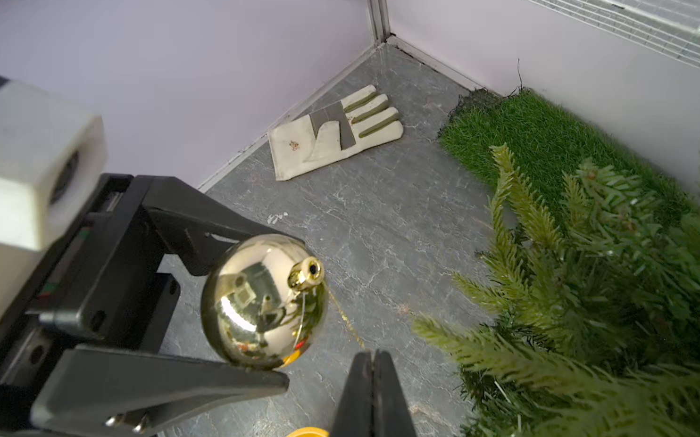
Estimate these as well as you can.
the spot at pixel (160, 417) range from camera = 14.7 cm
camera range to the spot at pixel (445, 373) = 41.5 cm
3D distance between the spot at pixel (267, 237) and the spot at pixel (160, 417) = 8.3 cm
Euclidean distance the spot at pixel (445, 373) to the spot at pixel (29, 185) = 43.5 cm
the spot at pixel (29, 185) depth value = 7.9 cm
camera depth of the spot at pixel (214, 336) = 14.2 cm
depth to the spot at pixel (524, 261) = 22.1 cm
